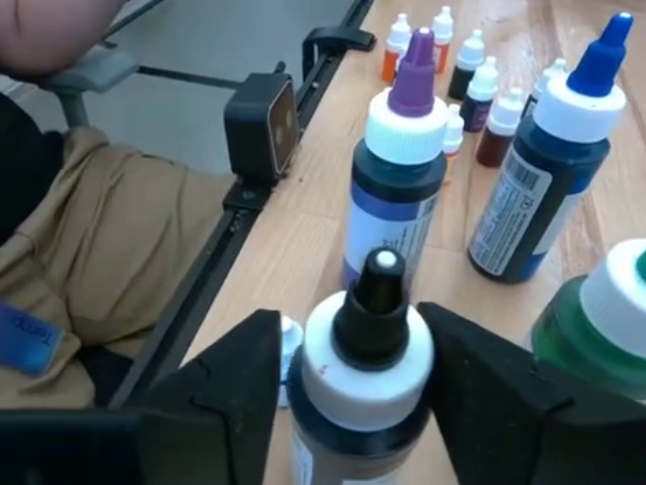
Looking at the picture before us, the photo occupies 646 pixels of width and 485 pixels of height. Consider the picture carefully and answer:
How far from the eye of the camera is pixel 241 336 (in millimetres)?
84

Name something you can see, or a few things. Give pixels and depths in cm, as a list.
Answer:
- black-tipped food coloring bottle (372, 354): 8.7 cm

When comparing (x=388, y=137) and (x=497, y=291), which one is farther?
(x=497, y=291)

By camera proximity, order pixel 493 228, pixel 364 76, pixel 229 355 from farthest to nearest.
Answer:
1. pixel 364 76
2. pixel 493 228
3. pixel 229 355

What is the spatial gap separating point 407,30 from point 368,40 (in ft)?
0.24

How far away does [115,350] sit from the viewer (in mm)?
509

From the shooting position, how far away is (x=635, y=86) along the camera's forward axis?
1.198ft

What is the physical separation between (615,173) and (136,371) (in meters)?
0.30

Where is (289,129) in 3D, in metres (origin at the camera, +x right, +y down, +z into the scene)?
(-0.020, -0.067, 0.261)

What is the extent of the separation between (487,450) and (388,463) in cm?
2.9

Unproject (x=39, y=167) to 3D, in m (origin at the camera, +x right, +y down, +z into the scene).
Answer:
(-0.331, -0.087, 0.500)

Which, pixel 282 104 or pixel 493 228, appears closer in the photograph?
pixel 493 228

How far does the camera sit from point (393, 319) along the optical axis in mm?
82

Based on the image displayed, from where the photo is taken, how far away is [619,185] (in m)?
0.28

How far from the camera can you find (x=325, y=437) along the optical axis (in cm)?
9.4

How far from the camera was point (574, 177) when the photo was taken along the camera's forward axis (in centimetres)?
17.4

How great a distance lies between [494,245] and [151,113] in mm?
1795

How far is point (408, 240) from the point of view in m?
0.18
